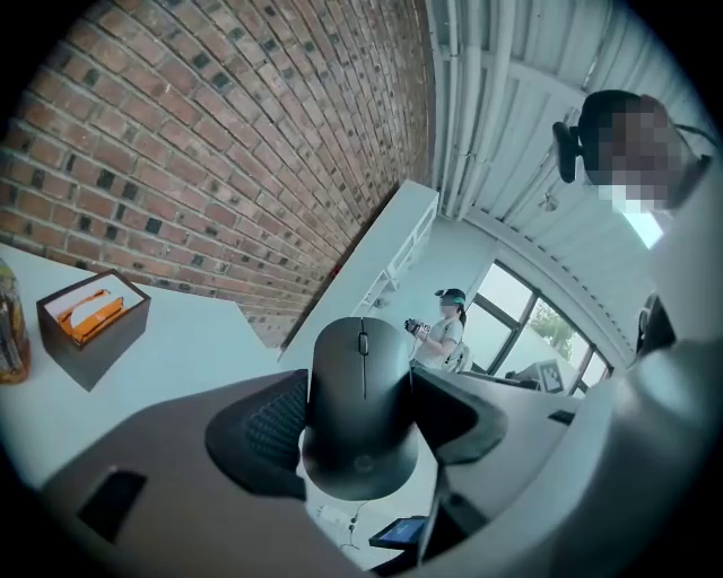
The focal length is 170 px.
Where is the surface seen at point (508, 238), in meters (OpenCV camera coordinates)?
(2.018, -0.661, 1.834)

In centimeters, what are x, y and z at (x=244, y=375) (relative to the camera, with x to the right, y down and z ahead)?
(-29.7, 22.7, 36.1)

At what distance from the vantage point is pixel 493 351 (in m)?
2.00

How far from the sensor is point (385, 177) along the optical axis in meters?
1.03

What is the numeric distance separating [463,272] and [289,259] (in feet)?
7.20

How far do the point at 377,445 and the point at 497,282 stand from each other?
2.79 meters

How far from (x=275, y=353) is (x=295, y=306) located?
1.399 ft

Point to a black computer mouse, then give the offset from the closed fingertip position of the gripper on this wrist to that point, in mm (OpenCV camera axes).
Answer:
[359,404], offset (-8, 2, -39)

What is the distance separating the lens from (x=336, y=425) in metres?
0.07

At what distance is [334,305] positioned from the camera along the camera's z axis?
111.0cm

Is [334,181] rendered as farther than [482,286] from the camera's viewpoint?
No

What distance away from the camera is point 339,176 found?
0.74 meters

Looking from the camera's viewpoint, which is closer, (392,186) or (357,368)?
(357,368)

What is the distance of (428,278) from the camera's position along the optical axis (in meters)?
2.23

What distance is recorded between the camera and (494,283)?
2.06 m

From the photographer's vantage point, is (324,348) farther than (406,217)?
No

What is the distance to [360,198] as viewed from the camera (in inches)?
38.22

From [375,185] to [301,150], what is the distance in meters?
0.60
